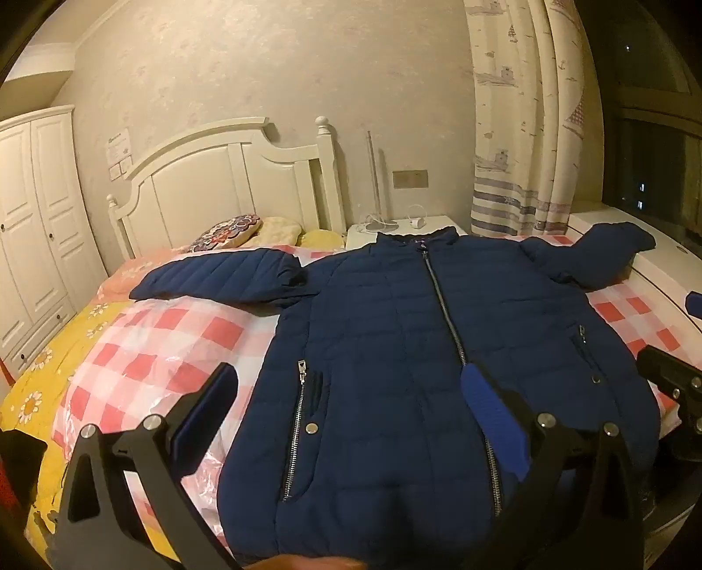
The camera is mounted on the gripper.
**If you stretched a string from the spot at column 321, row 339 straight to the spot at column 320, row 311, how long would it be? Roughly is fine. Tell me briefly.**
They're about 6 cm apart.

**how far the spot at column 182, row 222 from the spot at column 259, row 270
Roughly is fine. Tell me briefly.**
Estimated: 109 cm.

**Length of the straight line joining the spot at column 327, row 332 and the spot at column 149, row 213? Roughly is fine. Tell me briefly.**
Roughly 145 cm in a straight line.

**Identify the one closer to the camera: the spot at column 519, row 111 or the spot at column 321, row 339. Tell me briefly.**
The spot at column 321, row 339 is in front.

